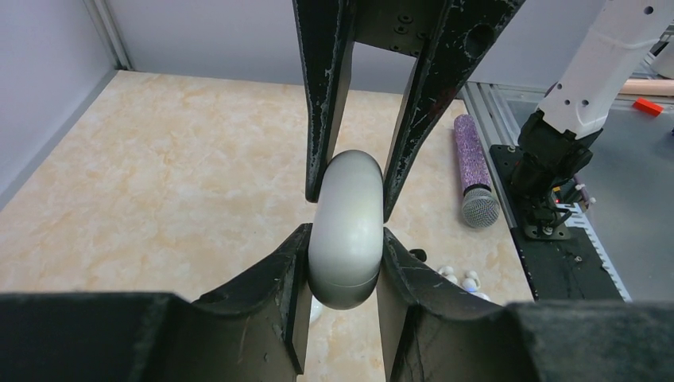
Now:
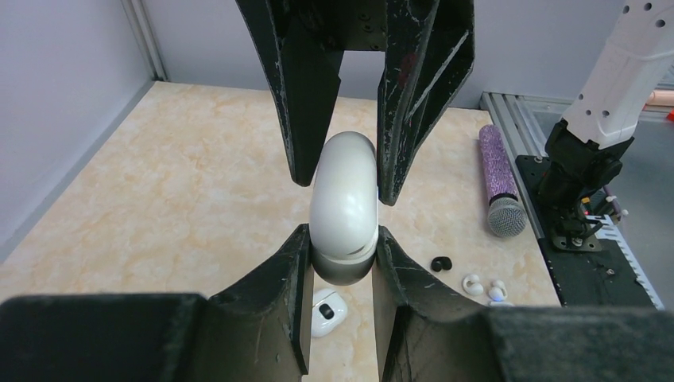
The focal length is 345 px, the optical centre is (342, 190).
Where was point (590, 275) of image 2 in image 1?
[560, 263]
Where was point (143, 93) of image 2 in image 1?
[105, 83]
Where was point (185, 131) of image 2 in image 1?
[152, 124]
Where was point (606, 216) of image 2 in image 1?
[575, 204]
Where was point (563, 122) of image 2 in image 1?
[539, 113]
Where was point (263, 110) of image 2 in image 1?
[234, 100]
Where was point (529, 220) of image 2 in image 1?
[502, 210]
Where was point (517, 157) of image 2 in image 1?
[491, 147]
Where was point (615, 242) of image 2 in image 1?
[583, 229]
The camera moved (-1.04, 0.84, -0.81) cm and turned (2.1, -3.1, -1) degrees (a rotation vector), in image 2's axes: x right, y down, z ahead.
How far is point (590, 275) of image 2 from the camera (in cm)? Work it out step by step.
In image 1: (560, 263)
Lens distortion: small
Corrected for the turn = (560, 263) rotated by (-2.1, 3.1, 1) degrees = (588, 283)
Shift in y = 283 - 275 = 8 px, too small to triangulate
Estimated depth ≈ 45.8 cm
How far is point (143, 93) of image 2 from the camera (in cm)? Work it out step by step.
In image 1: (105, 83)
Lens distortion: small
Corrected for the turn = (105, 83) rotated by (-2.1, 3.1, 1) degrees = (135, 96)
Shift in x = 135 - 143 = -8 px, too small to triangulate
Estimated depth ≈ 71.0 cm
